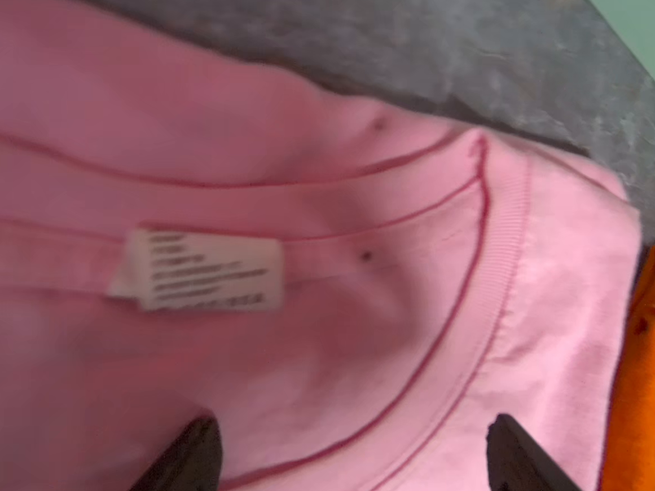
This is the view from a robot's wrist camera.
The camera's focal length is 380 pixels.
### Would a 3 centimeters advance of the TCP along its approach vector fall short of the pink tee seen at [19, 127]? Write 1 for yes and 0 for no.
0

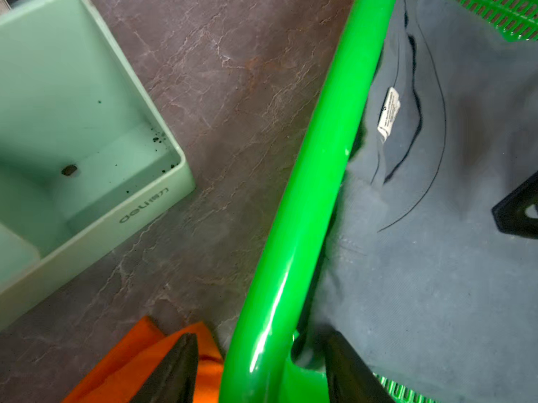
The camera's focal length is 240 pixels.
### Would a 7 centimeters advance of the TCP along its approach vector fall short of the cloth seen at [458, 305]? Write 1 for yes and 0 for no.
0

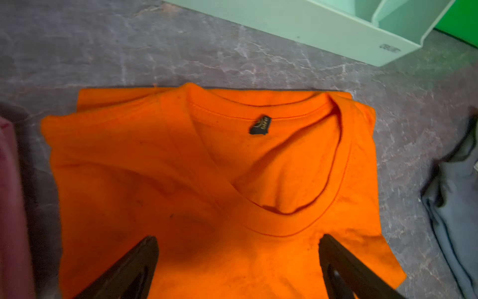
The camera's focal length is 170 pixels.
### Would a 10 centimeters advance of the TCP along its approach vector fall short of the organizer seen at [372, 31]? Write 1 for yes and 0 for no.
1

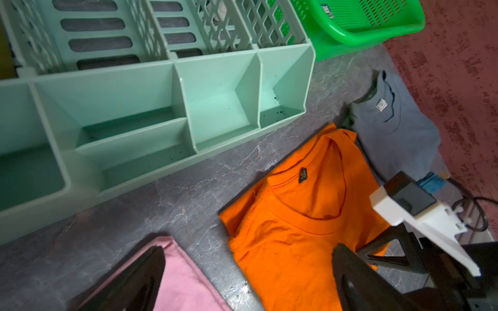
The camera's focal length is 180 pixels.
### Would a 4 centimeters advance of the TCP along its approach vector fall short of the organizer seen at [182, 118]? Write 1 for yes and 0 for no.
1

